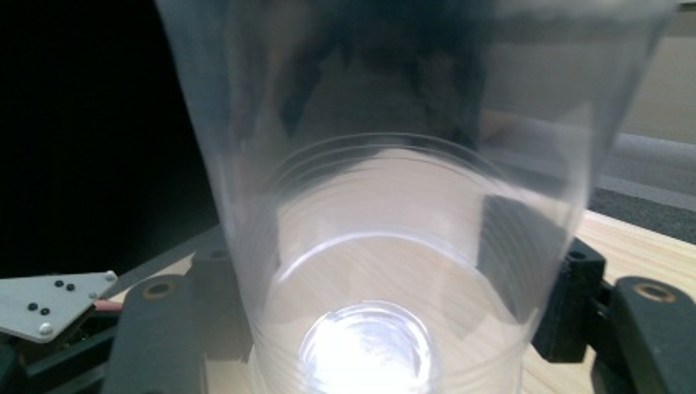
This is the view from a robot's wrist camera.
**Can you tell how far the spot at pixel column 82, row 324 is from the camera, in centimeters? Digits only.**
25.5

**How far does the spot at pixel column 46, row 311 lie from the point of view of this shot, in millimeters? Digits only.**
219

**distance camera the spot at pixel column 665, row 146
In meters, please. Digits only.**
1.327

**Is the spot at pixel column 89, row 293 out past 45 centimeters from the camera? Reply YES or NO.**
NO

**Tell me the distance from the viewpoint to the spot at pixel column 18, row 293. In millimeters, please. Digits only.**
216

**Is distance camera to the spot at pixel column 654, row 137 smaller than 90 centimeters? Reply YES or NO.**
NO

